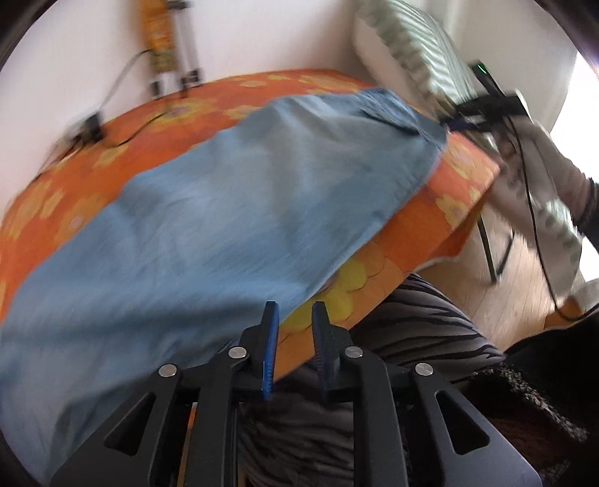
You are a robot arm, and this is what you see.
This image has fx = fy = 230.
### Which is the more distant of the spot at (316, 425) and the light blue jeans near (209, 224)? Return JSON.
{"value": "light blue jeans near (209, 224)"}

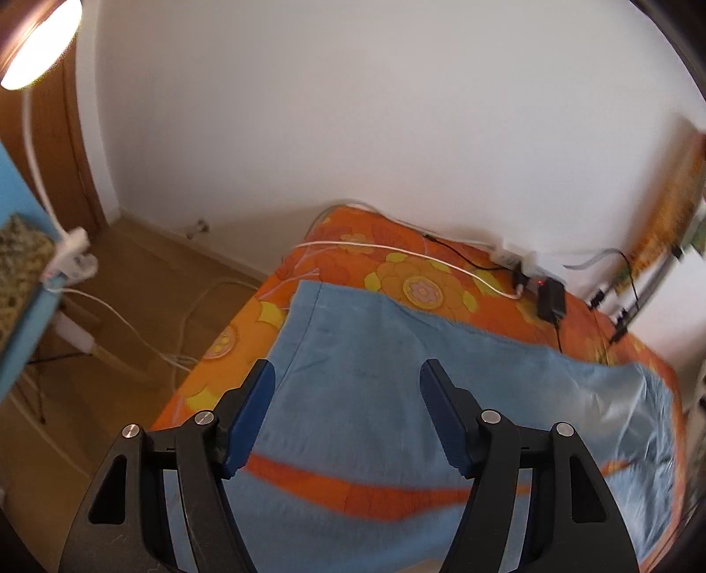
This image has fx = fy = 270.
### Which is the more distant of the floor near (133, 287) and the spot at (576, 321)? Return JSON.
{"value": "floor near (133, 287)"}

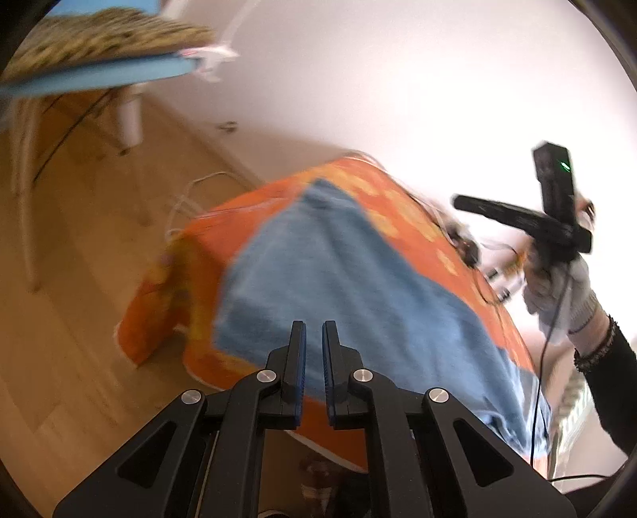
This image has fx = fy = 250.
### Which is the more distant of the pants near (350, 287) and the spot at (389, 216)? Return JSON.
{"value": "spot at (389, 216)"}

